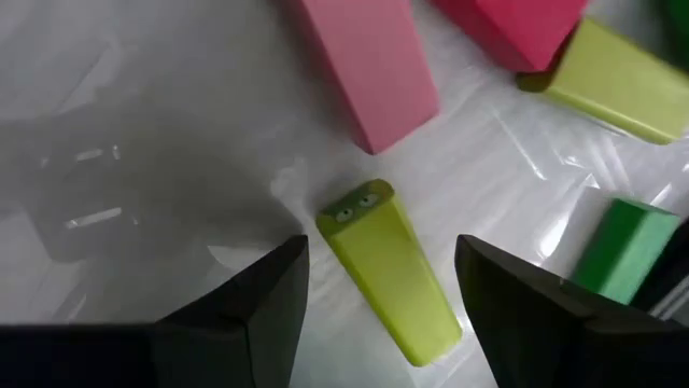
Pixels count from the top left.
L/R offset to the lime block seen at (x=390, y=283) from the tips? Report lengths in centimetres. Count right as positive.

+0.5

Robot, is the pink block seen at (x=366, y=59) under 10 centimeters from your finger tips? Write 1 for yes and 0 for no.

1

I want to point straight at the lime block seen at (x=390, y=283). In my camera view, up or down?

down

